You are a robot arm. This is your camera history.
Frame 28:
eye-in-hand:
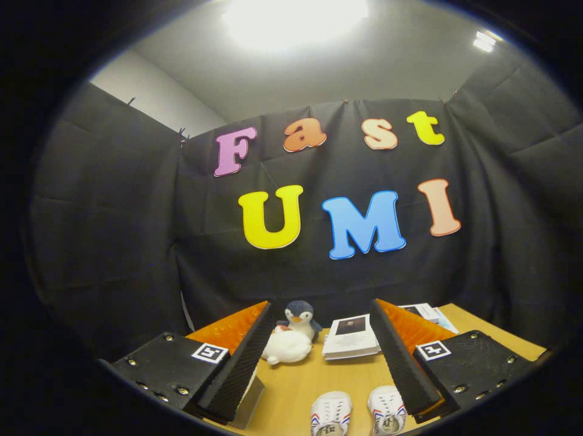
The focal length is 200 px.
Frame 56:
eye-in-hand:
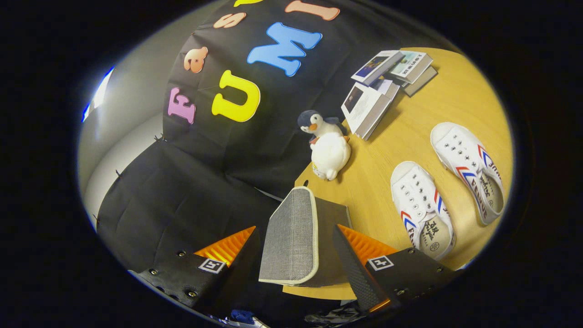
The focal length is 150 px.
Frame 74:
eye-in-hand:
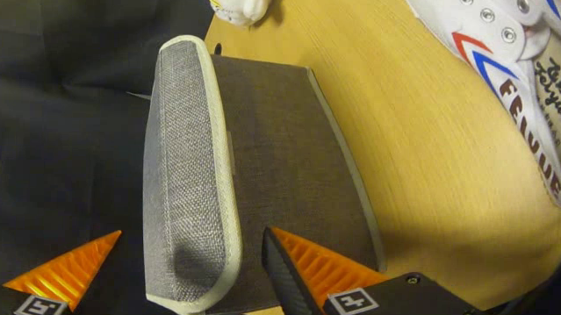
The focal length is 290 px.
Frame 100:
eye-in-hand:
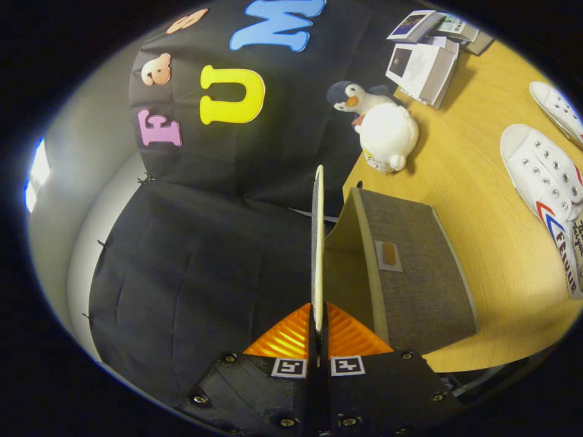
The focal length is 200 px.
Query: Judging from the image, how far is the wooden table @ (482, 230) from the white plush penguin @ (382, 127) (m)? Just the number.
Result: 0.304
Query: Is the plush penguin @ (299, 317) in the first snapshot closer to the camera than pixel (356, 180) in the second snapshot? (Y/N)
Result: N
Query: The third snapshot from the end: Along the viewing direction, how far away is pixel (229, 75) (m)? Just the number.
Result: 0.625
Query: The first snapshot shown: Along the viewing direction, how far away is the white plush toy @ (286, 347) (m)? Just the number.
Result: 0.487
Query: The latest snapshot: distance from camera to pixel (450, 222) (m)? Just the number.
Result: 0.253
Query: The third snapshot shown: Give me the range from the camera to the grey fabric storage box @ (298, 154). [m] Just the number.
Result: 0.235
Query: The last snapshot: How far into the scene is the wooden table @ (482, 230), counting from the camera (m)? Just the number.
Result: 0.179
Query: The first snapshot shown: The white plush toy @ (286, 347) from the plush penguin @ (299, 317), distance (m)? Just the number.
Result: 0.147
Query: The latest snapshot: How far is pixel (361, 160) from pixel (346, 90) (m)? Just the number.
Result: 0.347
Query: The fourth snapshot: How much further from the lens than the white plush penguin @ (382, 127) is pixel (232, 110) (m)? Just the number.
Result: 0.352
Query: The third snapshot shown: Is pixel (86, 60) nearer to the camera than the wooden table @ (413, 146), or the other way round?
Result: wooden table @ (413, 146)
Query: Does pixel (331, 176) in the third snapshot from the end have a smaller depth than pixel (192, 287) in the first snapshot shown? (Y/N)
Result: Y
